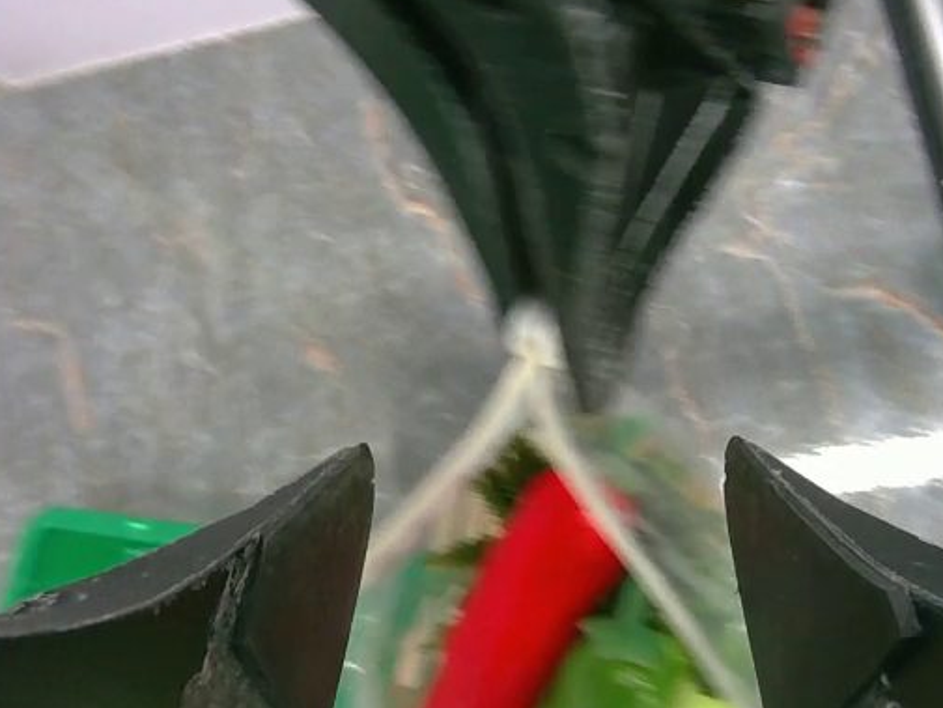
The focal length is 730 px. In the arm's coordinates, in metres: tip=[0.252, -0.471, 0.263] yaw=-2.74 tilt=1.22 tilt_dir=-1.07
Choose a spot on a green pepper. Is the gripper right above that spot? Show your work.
Green pepper: pixel (617, 686)
Spot straight below the gripper: (568, 478)
Gap right in the picture ≈ 0.005 m
Gap up in the picture ≈ -0.045 m
Picture right, in the arm's axes = (cos(yaw), sin(yaw)) = (cos(-2.74), sin(-2.74)) = (-0.920, -0.391)
Picture up, in the arm's axes = (-sin(yaw), cos(yaw)) = (0.391, -0.920)
Move = gap right × picture right + gap up × picture up = 0.005 × (-0.920, -0.391) + (-0.045) × (0.391, -0.920) = (-0.022, 0.039) m
New position = tip + move = (0.252, -0.471) + (-0.022, 0.039) = (0.230, -0.432) m
Length of the move = √((-0.022)² + 0.039²) = 0.045 m
Lined up (within 0.02 m)? 0.045 ≥ 0.02, so no
